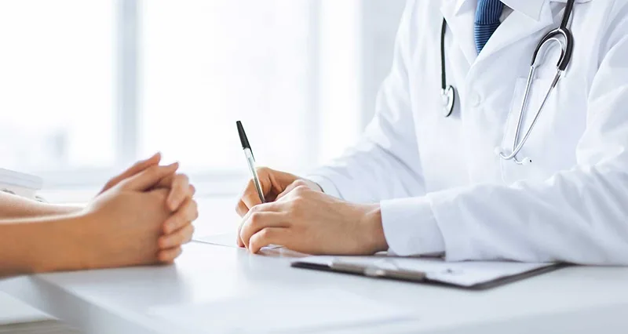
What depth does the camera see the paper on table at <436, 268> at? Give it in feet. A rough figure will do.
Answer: 4 ft
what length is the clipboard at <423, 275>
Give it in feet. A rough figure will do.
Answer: 1 ft
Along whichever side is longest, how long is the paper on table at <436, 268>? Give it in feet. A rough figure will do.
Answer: 1 ft
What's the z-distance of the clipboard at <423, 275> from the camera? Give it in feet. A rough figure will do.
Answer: 4 ft
